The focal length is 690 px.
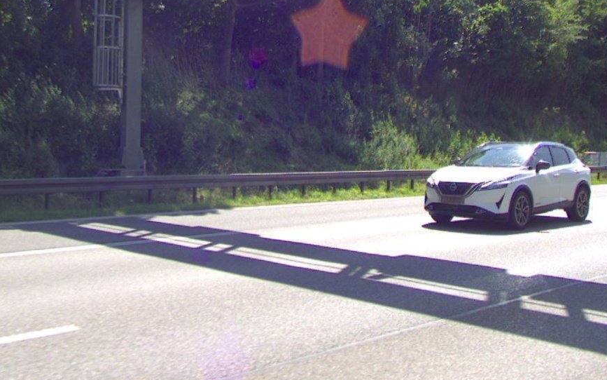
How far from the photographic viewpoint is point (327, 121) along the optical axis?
29.7 m

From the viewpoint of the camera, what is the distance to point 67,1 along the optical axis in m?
23.7

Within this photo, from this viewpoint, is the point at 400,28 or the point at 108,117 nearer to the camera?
the point at 108,117

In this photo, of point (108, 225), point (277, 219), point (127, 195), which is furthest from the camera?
point (127, 195)

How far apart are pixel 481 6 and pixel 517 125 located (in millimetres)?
6749

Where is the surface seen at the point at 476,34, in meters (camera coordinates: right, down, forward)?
(9.98, -8.74, 41.52)

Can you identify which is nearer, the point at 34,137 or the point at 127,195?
the point at 127,195

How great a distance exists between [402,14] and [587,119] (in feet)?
55.0

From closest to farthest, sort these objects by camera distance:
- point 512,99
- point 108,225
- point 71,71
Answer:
point 108,225, point 71,71, point 512,99

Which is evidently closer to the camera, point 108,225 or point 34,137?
point 108,225

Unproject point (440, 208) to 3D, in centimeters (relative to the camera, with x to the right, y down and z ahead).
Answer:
(264, 34, 1411)

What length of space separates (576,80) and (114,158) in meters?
40.3

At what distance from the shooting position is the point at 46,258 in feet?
28.5

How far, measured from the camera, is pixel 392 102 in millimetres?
35014

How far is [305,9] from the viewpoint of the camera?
1275 inches

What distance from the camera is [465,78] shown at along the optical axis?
42.4 meters

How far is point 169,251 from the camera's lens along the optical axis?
9.54m

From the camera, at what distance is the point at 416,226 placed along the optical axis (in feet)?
44.2

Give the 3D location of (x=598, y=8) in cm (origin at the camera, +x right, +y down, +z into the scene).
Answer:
(1960, -1179, 4854)

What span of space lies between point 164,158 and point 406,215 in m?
8.91

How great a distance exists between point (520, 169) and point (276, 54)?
19991 mm

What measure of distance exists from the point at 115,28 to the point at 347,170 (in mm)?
10018

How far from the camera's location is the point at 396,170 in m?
27.8
